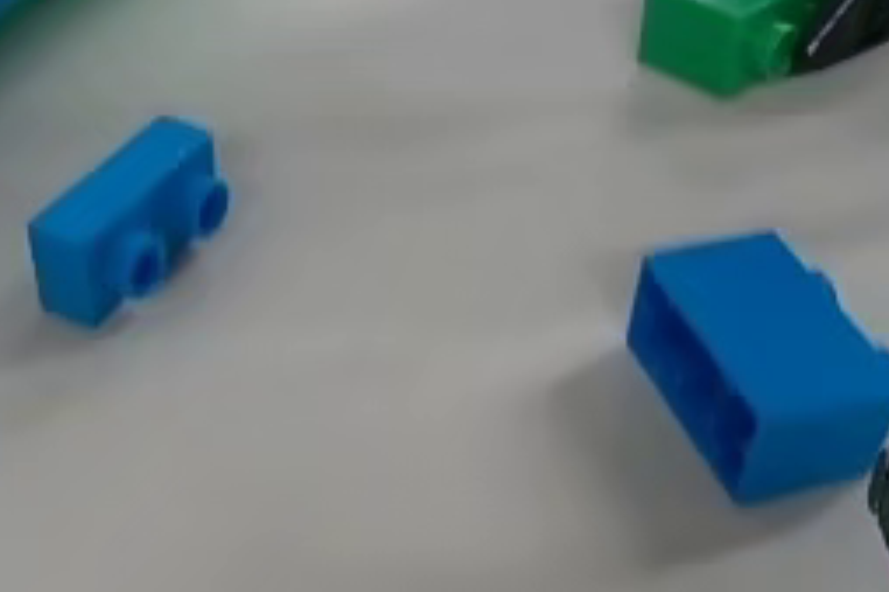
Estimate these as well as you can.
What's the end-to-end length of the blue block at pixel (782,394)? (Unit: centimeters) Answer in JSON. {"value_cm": 3.8}
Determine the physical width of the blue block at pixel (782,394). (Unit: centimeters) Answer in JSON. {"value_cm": 2.5}
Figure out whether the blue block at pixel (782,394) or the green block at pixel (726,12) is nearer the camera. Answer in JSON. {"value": "blue block"}
